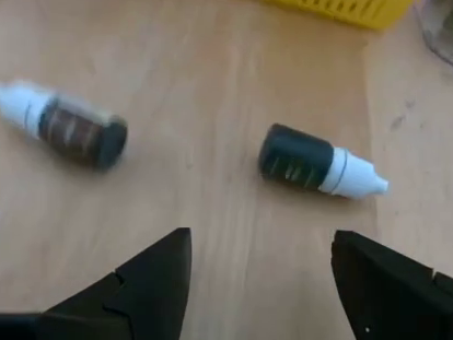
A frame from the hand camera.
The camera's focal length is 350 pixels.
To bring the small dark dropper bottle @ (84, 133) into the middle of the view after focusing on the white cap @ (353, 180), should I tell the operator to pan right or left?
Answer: Left.
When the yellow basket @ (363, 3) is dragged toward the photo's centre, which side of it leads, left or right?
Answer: Left.
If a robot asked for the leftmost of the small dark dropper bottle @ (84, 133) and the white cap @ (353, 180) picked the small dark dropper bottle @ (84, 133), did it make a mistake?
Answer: No.
